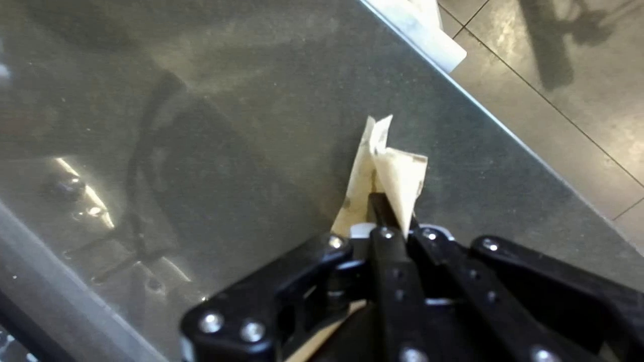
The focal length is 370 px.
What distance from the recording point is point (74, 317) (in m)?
0.272

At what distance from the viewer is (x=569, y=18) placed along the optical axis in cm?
87.9

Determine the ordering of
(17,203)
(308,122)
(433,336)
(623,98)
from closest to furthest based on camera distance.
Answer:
(433,336) → (308,122) → (17,203) → (623,98)

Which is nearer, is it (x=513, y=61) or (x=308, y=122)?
(x=308, y=122)

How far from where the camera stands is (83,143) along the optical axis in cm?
22.5

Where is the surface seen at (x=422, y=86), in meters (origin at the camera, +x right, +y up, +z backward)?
(0.045, 0.042, -0.165)

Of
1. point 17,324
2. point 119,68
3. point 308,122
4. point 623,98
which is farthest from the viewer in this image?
point 623,98

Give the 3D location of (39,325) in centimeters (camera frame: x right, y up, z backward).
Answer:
(-21.7, -11.1, -28.4)

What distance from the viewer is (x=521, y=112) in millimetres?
962

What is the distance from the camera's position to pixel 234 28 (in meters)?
0.180

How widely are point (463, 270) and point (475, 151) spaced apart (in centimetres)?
8.3

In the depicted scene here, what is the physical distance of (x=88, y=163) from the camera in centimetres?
22.8

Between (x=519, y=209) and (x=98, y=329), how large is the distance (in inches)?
11.33

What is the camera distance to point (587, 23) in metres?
0.873

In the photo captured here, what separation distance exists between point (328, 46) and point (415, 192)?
0.260ft

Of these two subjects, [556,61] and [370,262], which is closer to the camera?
[370,262]

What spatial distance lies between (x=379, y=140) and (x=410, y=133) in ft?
0.049

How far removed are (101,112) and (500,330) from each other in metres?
0.227

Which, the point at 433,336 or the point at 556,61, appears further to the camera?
the point at 556,61

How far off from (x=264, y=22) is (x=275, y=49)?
0.013 m

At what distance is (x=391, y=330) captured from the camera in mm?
74

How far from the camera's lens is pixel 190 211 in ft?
0.714

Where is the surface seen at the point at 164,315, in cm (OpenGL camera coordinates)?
(-10.5, -9.0, -24.7)
